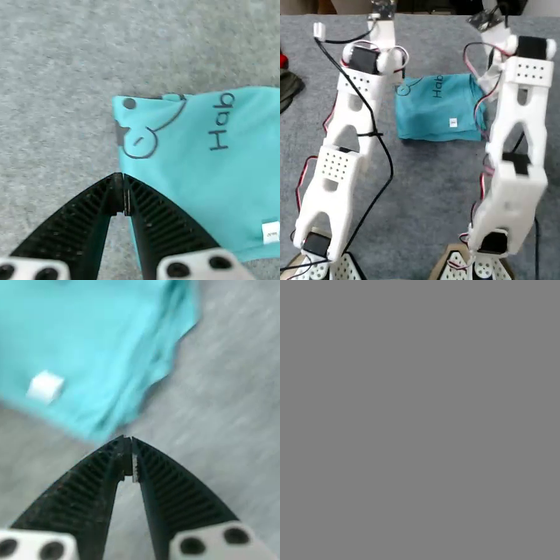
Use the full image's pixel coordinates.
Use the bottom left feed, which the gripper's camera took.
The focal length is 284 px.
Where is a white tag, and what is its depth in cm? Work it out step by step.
Position in the image: (45, 386)
Endpoints: (31, 381), (59, 392)
Size in the image = sqrt((59 - 31)**2 + (392 - 381)**2) = 30 px
Actual size ~ 2.2 cm
Depth = focal length * actual size / size in the image = 284 * 2.2 / 30 = 20.8 cm
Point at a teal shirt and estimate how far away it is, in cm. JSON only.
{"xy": [66, 327], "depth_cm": 20.6}
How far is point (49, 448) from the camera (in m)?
0.229
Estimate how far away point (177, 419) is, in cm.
23.3
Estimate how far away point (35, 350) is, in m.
0.208
